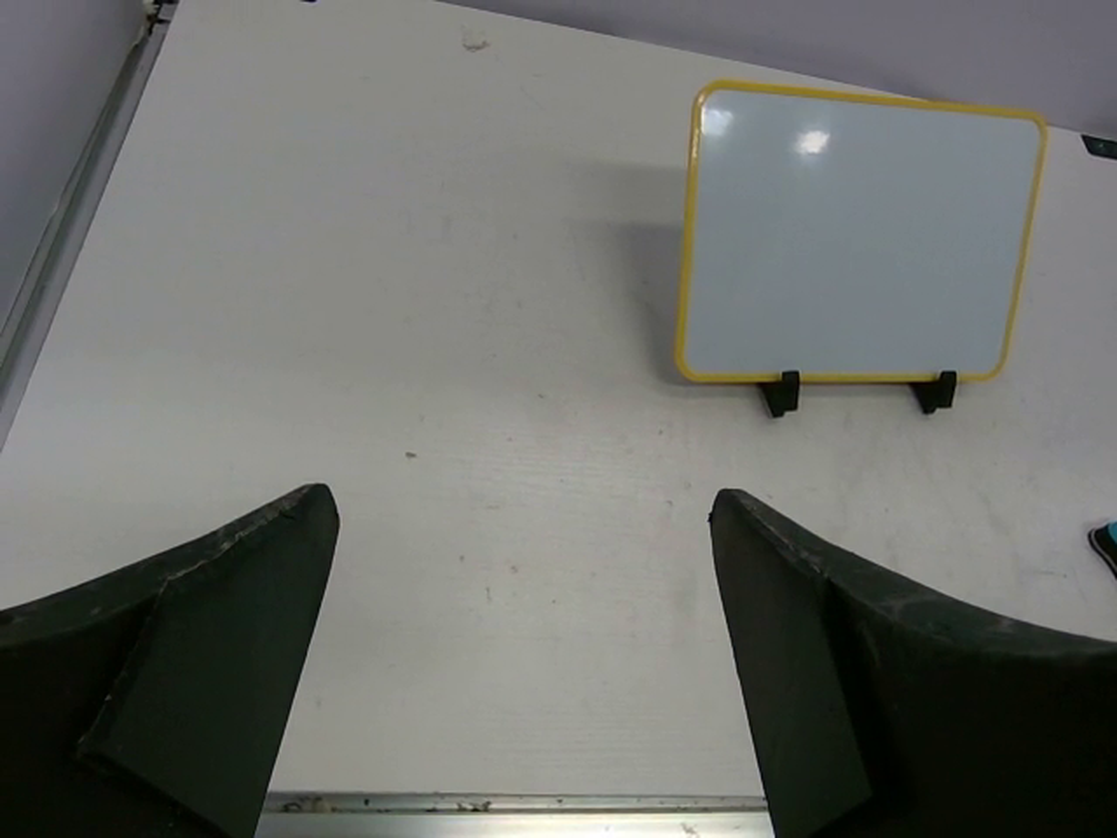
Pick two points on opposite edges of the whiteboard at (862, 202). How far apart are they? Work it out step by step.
Real size ≈ 20.7 cm
Endpoints: (848, 379), (871, 97)
Size in pixels = √((871 − 848)² + (379 − 97)²) = 283 px
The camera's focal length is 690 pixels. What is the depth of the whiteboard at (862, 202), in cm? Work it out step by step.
Distance = focal length × real size ÷ size in pixels = 690 × 20.7 ÷ 283 = 50.5 cm
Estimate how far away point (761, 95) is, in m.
0.475
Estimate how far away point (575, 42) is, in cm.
69.4
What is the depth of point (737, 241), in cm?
49.8
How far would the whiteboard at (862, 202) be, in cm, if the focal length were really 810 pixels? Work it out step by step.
Distance = focal length × real size ÷ size in pixels = 810 × 20.7 ÷ 283 = 59.2 cm
